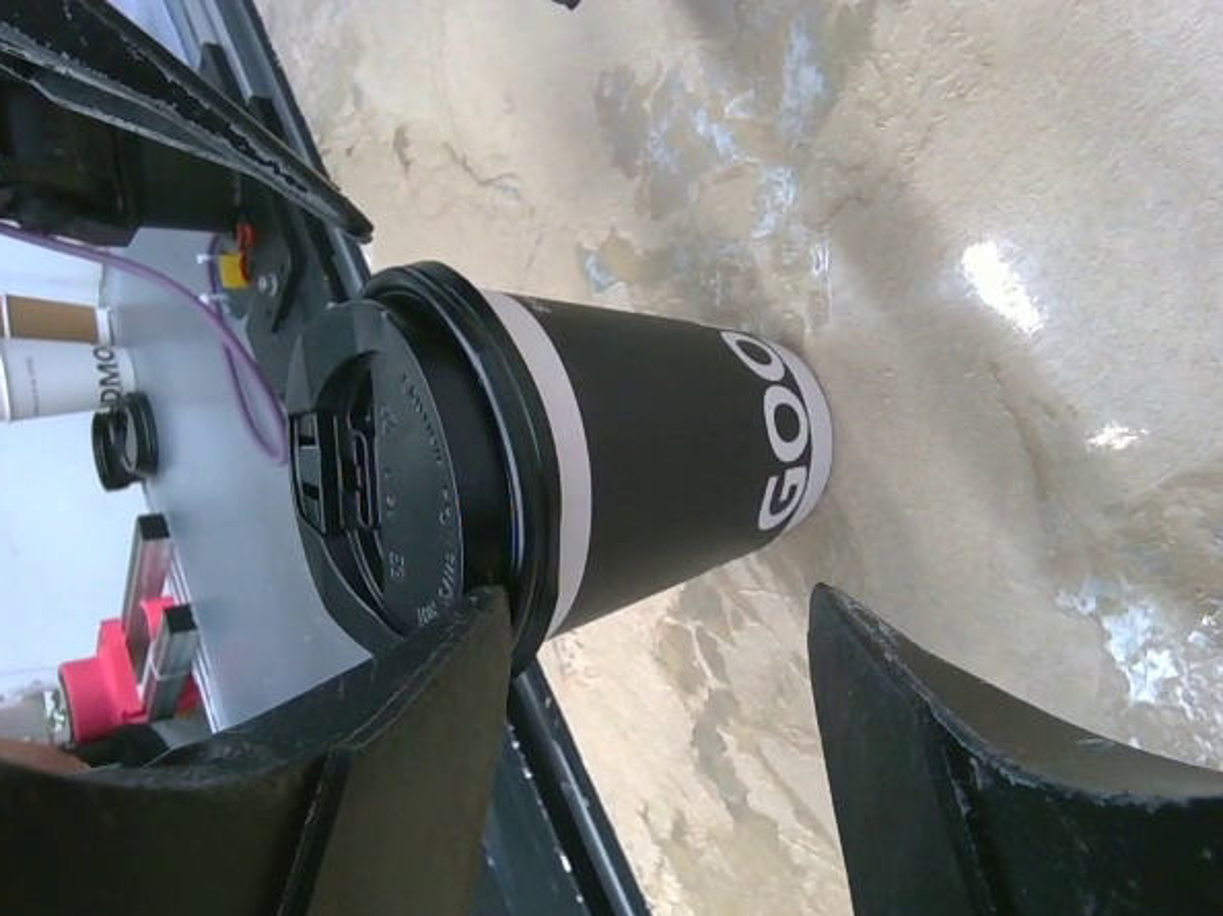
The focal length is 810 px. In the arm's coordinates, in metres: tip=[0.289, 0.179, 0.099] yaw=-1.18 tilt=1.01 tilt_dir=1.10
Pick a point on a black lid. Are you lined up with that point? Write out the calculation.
Black lid: at (386, 497)
Spot straight below the gripper: (914, 533)
Offset right in the image ≈ -0.054 m
Offset up in the image ≈ 0.017 m
Image right, in the arm's axes = (cos(yaw), sin(yaw)) = (cos(-1.18), sin(-1.18)) = (0.381, -0.925)
Image up, in the arm's axes = (-sin(yaw), cos(yaw)) = (0.925, 0.381)
Move = offset right × image right + offset up × image up = -0.054 × (0.381, -0.925) + 0.017 × (0.925, 0.381) = (-0.005, 0.056) m
Target = tip + move = (0.289, 0.179) + (-0.005, 0.056) = (0.284, 0.235) m
Length of the move = √((-0.005)² + 0.056²) = 0.056 m
Lined up (within 0.02 m)? 0.056 ≥ 0.02, so no
